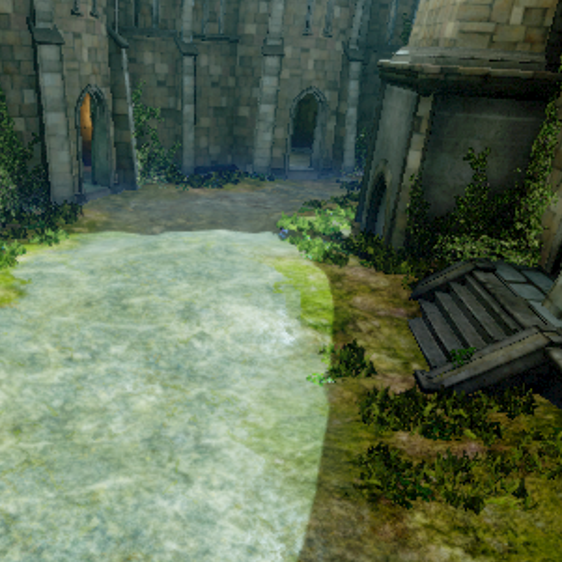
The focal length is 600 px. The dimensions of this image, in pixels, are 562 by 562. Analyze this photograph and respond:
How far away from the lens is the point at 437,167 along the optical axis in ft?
52.8

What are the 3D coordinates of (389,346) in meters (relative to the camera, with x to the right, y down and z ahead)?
(2.13, 1.41, 12.68)

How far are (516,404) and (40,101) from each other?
17.1 metres

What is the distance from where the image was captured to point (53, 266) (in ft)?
45.7

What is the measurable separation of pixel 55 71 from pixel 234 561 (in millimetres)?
17753

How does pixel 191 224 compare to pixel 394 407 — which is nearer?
pixel 394 407

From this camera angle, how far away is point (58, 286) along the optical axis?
12701mm

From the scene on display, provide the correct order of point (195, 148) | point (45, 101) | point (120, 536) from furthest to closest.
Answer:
point (195, 148)
point (45, 101)
point (120, 536)

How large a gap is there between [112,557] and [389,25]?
33523 millimetres

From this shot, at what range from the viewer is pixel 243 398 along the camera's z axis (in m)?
10.0

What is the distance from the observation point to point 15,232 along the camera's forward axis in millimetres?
16830

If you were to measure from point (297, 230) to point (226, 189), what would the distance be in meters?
6.96

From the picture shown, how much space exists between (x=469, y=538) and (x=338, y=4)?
1045 inches

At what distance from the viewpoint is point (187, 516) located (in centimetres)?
718

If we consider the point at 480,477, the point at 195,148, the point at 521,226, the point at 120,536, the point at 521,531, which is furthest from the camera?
the point at 195,148

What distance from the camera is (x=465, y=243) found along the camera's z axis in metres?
16.2

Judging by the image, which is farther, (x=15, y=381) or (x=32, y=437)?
(x=15, y=381)

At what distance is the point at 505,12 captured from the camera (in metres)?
15.3

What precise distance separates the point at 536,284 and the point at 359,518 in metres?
7.96

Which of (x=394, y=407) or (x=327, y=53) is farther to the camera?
(x=327, y=53)

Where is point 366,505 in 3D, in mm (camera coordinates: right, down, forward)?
(1102, 3011, 7944)

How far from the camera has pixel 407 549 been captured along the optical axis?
289 inches

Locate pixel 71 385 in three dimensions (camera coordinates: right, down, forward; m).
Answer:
(-3.53, 1.77, 9.50)
